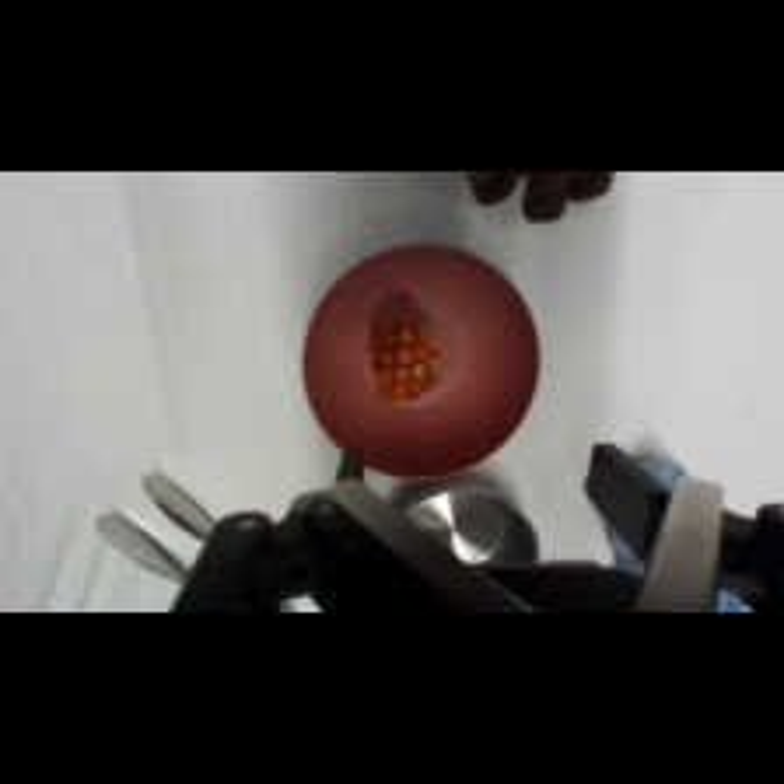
Operator: Give your best guess for how wide the red ball at <404, 351> is.
A) 2 in
B) 4 in
Robot: A
Operator: Estimate the true distance between the pink bowl at <334, 393> and the shiny metal bowl at <460, 516>.
A) 7 in
B) 1 in
C) 3 in
D) 2 in
Robot: A
